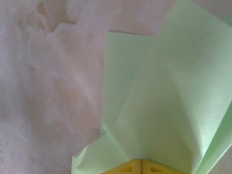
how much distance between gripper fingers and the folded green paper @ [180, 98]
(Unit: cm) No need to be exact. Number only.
4

